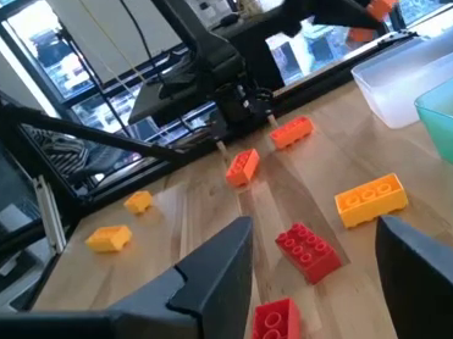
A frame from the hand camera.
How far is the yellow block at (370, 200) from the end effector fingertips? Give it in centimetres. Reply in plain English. The yellow block at (370, 200) is 27.3 centimeters away.
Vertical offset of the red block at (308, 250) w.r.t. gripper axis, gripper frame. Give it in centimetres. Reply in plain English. 14.0 centimeters down in the wrist view.
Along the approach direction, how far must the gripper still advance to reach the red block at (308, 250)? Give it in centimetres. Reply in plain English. That'd be 20.8 centimeters.
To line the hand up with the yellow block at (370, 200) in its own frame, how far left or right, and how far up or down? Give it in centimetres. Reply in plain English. Shift 7.1 centimeters right and 10.6 centimeters down.
